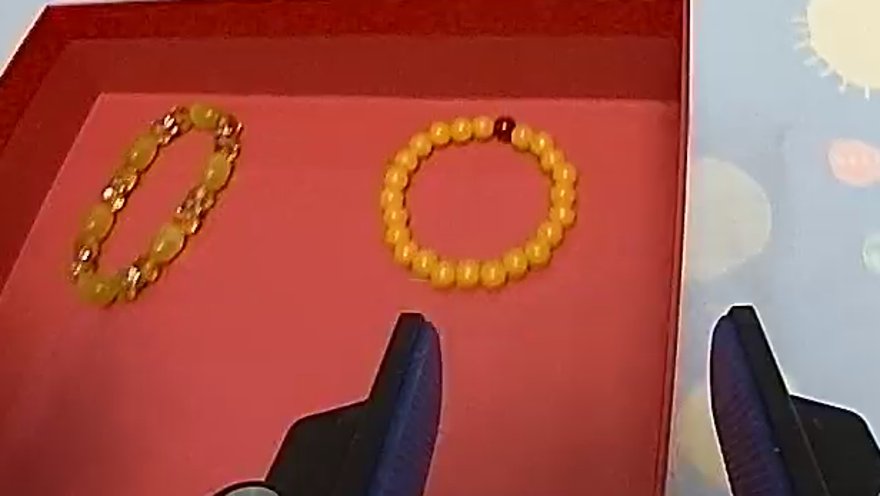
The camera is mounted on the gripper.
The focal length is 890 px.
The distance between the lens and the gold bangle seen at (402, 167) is 28.2 cm.
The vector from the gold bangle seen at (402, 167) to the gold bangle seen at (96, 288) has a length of 11.3 cm.
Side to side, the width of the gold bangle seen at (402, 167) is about 6.1 cm.
